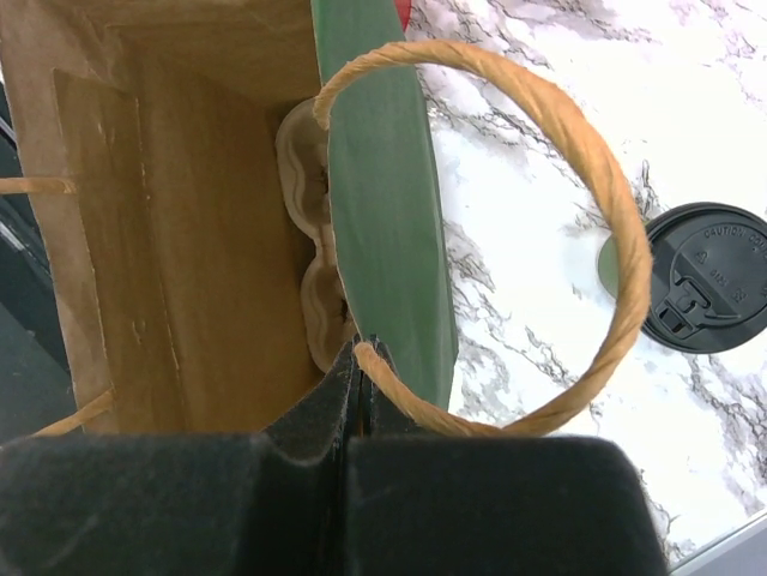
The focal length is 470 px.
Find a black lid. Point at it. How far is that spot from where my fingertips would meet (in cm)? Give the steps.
Where the fingertips would meet: pixel (367, 353), depth ≈ 14.9 cm
Black lid: pixel (710, 246), depth ≈ 26.4 cm
Forward = object depth - fingertip depth = 26.4 - 14.9 = 11.5 cm
Right of the fingertips ≈ 18.9 cm
Down from the fingertips ≈ -4.4 cm
Straight-line distance = sqrt(forward^2 + right^2 + down^2) = sqrt(11.5^2 + 18.9^2 + (-4.4)^2) = 22.6 cm
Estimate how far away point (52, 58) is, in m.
0.163
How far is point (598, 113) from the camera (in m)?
0.365
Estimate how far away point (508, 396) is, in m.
0.412
